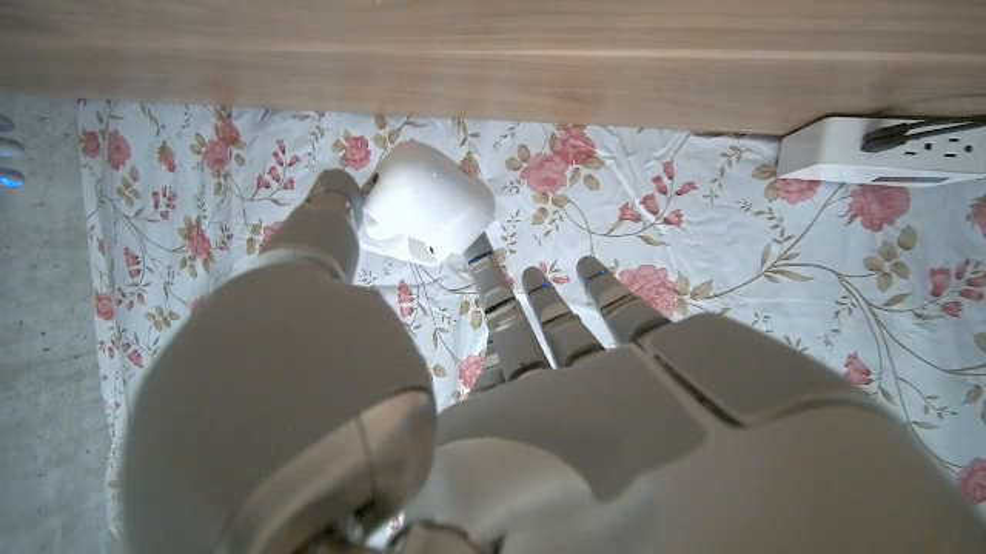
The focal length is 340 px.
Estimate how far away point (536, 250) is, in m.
0.475
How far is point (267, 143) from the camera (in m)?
0.573
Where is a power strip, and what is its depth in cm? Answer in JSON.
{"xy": [885, 150], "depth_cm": 32.0}
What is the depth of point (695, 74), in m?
0.296
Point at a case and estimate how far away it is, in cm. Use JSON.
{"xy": [429, 206], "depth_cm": 12.4}
